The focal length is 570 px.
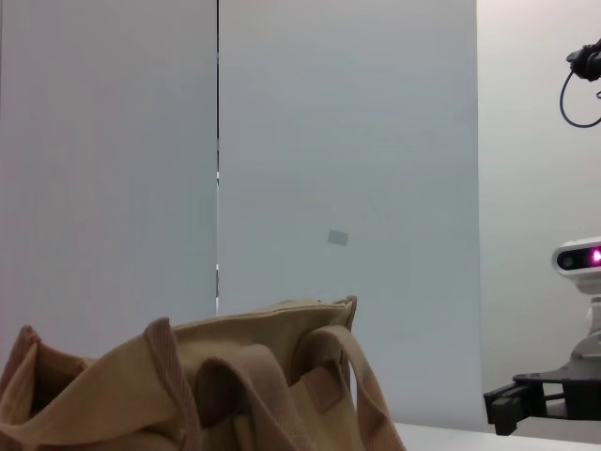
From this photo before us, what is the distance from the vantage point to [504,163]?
2.08m

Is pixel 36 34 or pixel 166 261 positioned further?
pixel 166 261

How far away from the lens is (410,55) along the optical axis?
853mm

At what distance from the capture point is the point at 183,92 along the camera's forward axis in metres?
0.86

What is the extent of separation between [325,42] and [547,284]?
4.926ft

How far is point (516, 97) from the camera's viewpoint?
2074 mm

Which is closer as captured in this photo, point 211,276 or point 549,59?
point 211,276

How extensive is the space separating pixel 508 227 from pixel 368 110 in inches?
54.58

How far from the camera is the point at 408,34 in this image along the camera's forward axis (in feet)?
2.80

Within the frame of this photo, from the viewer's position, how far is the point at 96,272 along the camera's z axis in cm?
68.2

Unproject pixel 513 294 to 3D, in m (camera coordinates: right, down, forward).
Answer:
(0.783, 0.237, 2.064)

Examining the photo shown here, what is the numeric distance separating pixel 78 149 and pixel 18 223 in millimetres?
116

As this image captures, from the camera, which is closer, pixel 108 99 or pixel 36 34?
pixel 36 34

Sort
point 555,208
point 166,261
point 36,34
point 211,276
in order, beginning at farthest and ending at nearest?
point 555,208 → point 211,276 → point 166,261 → point 36,34

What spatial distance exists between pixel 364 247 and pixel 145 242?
320 mm

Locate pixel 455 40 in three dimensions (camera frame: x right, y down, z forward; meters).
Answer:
(0.234, -0.273, 0.838)

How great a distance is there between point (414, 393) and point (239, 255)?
33.7 cm

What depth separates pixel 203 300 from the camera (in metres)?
0.89

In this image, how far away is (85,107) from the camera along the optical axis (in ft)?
2.20

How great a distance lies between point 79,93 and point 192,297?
344mm

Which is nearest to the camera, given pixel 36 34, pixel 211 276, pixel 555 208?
pixel 36 34

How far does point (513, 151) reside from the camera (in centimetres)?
207.5

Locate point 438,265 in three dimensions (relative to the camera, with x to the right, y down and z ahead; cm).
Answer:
(20.9, 5.4, 83.5)
